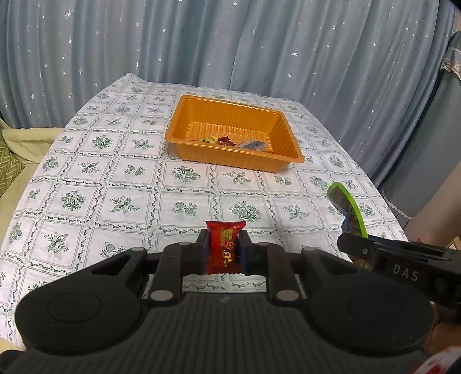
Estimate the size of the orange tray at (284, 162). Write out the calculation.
Physical size ≈ 27.6 cm
Opposite edges: (168, 124), (298, 144)
Apparent size = sqrt((298 - 168)^2 + (144 - 124)^2) = 132 px
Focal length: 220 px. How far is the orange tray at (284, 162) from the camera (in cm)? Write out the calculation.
Depth = focal length * physical size / apparent size = 220 * 27.6 / 132 = 46.0 cm
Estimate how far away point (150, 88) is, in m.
0.707
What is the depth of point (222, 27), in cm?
65.1
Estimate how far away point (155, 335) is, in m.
0.042
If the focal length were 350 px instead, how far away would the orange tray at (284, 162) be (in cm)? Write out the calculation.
Depth = focal length * physical size / apparent size = 350 * 27.6 / 132 = 73.2 cm
